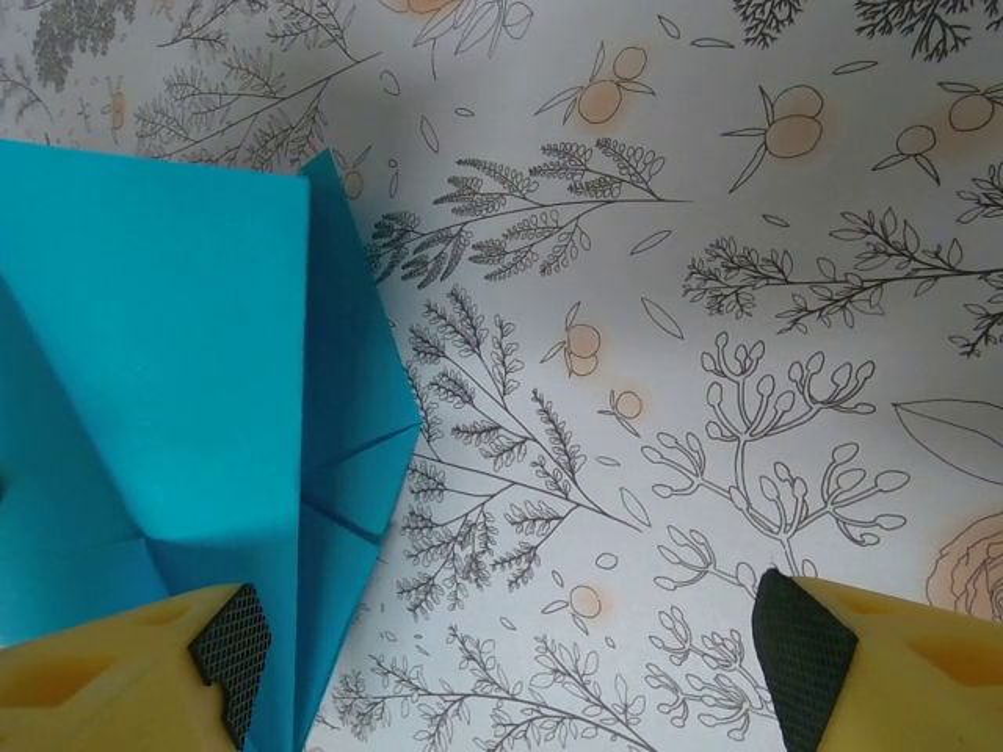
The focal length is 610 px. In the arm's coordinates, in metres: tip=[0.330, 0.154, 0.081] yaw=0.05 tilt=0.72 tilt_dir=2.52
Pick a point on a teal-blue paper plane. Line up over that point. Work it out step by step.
Teal-blue paper plane: pixel (210, 414)
Spot straight below the gripper: (669, 515)
Offset right in the picture ≈ -0.092 m
Offset up in the picture ≈ 0.027 m
Picture right, in the arm's axes = (cos(yaw), sin(yaw)) = (cos(0.05), sin(0.05)) = (0.999, 0.050)
Picture up, in the arm's axes = (-sin(yaw), cos(yaw)) = (-0.050, 0.999)
Move = offset right × picture right + offset up × picture up = -0.092 × (0.999, 0.050) + 0.027 × (-0.050, 0.999) = (-0.093, 0.022) m
Target = tip + move = (0.330, 0.154) + (-0.093, 0.022) = (0.237, 0.176) m
Length of the move = √((-0.093)² + 0.022²) = 0.096 m
Lined up already (within 0.02 m)? 0.096 ≥ 0.02, so no
